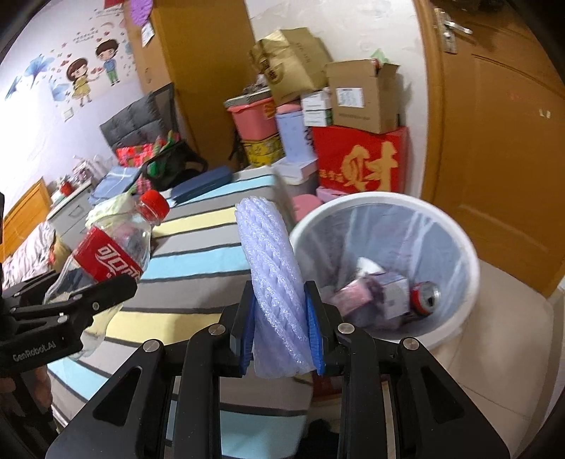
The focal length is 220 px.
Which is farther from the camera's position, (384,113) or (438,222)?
(384,113)

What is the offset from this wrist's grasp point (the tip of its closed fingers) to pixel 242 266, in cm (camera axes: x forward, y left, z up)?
(12.6, 4.2, -0.2)

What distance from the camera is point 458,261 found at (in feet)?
0.644

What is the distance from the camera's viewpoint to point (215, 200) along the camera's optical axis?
0.402m

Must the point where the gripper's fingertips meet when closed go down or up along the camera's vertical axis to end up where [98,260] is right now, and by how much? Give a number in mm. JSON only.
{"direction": "up", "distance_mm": 19}

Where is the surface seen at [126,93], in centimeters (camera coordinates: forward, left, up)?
(110.0, 115.7, 108.1)

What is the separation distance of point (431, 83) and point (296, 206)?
75.1cm

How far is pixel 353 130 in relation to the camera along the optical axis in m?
0.707

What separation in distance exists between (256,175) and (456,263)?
0.396 metres

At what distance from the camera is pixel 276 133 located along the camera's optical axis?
3.355 ft

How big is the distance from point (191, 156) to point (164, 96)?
31.6 cm

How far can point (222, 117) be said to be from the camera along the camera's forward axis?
3.291 feet

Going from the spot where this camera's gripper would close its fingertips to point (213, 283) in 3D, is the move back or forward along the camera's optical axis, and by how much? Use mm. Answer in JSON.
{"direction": "forward", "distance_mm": 115}

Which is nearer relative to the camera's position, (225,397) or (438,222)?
(225,397)

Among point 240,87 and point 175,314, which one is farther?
point 240,87

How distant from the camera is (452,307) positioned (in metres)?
0.167

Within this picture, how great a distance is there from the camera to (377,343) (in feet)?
0.231

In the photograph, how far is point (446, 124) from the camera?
51.6 centimetres

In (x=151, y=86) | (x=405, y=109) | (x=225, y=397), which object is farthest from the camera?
(x=151, y=86)

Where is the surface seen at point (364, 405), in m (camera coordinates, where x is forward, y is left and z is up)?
(0.040, -0.023, -0.045)

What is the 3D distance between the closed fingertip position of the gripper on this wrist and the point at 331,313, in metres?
0.048

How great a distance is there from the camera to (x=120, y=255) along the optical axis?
12.0 cm

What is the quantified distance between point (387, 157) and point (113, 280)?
32.27 inches

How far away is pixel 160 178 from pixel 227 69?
696 mm

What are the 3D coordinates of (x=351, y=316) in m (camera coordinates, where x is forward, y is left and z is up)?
(0.269, -0.101, -0.112)

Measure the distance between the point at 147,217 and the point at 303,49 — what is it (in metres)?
0.841

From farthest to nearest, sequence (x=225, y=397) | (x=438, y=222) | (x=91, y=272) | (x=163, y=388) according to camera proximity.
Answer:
(x=438, y=222), (x=225, y=397), (x=91, y=272), (x=163, y=388)
